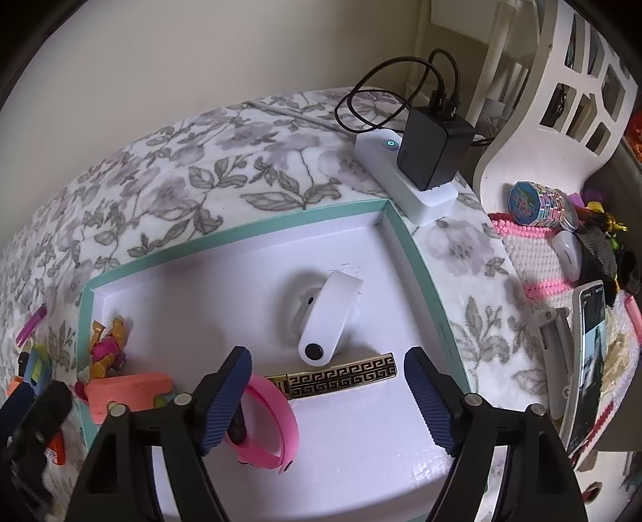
The camera is separated from the spot at (266,92) by 33.7 centimetres.
The direct distance between the spot at (266,92) and the spot at (179,355) works out to 43.5 centimetres.
Along the camera's viewing axis, the spot at (527,307) is 17.7 centimetres out.
Comparing how far the spot at (359,445) and the spot at (436,251) are from the camera, the nearer is the spot at (359,445).
Going straight from the spot at (359,445) to the spot at (436,251) covers 16.5 centimetres.
The camera depth at the spot at (272,123) is 28.1 centimetres.
As far as I can tell, the spot at (162,415) is 6.2 centimetres from the camera.
The distance between the lens and the spot at (179,355) is 15.9 centimetres.
